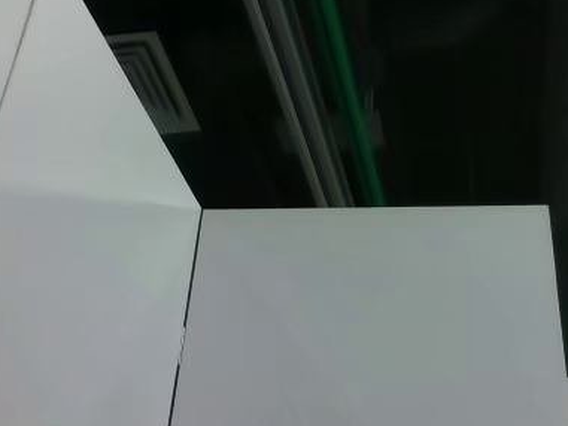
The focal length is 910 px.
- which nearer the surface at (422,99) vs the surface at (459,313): the surface at (459,313)
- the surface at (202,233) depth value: 105 centimeters
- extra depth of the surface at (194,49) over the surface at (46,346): 232 centimeters
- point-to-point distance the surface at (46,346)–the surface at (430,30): 271 centimeters
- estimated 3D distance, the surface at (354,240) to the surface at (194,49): 210 centimeters
